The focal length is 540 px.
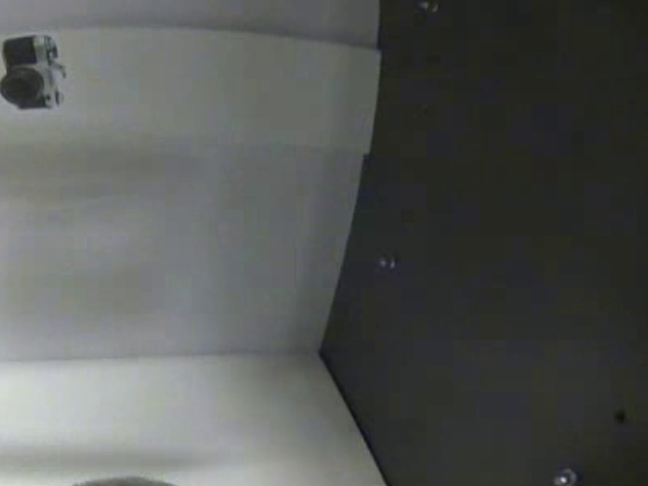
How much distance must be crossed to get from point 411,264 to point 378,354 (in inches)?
2.66

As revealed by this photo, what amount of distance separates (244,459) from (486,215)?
18.8cm

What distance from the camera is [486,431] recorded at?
0.687 feet

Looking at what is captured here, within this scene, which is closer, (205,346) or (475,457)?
(475,457)

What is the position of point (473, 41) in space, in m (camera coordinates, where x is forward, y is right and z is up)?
(0.216, 0.073, 0.103)

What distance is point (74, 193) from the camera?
27.5 cm

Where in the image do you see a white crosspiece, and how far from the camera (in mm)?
(211,108), 282 mm

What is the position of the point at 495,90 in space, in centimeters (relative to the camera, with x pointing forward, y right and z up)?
(21.0, 7.6, 7.5)

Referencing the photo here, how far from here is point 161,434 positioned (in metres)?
0.27

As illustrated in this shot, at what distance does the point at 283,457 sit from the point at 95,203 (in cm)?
19.4

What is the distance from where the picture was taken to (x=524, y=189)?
0.655 feet

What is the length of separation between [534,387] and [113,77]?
0.823ft

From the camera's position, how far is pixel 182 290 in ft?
1.07

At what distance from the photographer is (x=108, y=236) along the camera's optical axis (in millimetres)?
294

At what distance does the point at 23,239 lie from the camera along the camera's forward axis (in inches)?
10.83

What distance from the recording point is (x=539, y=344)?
0.19 m

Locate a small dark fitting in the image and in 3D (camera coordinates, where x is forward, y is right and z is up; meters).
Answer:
[31,72], at (0.239, -0.137, 0.111)

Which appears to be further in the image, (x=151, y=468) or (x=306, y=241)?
(x=306, y=241)
